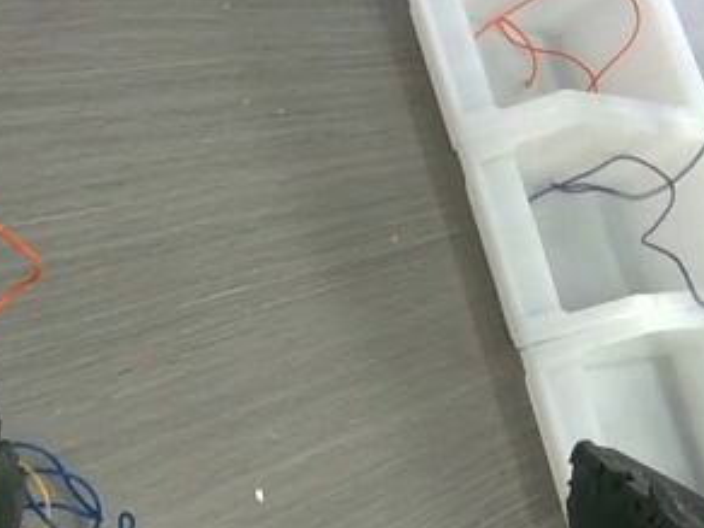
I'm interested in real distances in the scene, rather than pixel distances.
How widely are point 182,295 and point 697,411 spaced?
360 mm

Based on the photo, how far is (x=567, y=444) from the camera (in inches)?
19.16

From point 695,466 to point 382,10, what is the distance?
1.133 ft

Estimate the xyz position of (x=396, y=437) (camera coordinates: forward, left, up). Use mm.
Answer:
(465, -22, -86)

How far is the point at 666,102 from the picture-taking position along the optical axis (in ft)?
2.052

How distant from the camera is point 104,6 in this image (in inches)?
18.09

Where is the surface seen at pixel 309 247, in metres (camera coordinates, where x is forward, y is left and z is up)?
(0.479, 0.022, 0.008)

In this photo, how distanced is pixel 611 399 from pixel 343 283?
7.81 inches

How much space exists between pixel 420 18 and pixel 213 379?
0.264m

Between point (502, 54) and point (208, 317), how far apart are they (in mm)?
316

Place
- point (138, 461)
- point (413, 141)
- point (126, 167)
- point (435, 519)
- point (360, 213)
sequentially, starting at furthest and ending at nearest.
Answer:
point (413, 141) → point (360, 213) → point (435, 519) → point (126, 167) → point (138, 461)

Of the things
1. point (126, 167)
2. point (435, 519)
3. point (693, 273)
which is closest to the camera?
point (126, 167)

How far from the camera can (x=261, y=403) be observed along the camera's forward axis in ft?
1.394

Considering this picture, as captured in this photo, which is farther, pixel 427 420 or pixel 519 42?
pixel 519 42

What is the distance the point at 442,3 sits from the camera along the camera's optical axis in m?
0.560

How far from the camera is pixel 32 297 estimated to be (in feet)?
1.239

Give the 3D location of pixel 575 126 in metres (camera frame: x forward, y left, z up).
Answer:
(0.531, -0.121, 0.074)

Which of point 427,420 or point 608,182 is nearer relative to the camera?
point 427,420

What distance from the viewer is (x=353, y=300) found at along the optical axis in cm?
48.4

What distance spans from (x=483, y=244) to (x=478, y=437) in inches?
4.74

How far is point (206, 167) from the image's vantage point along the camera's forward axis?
0.458m

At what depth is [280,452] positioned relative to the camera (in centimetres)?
42.1

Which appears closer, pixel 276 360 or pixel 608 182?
pixel 276 360
